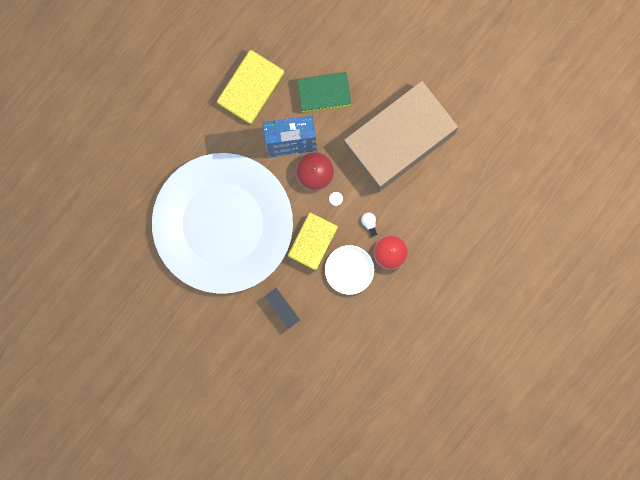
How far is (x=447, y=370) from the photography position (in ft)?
12.13

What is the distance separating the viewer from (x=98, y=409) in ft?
12.13

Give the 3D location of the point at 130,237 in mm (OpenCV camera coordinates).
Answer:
(-338, -4, 3723)

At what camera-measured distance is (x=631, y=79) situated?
3.74 meters

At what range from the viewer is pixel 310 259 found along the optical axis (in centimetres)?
368.2

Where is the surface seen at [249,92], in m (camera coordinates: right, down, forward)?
(-0.125, -0.262, 3.712)

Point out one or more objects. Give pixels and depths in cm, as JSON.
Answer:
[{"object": "plate", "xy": [222, 223], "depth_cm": 371.9}, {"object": "sponge", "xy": [324, 92], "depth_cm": 370.3}]

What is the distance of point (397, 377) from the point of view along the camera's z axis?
12.129 feet

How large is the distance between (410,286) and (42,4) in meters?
0.83

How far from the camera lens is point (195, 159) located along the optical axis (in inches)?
146.28

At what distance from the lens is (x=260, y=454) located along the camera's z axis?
3.69m

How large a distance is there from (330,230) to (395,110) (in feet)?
0.79

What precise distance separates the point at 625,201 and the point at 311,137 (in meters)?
0.59

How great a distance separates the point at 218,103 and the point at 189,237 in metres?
0.24

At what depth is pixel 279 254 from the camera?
3701mm
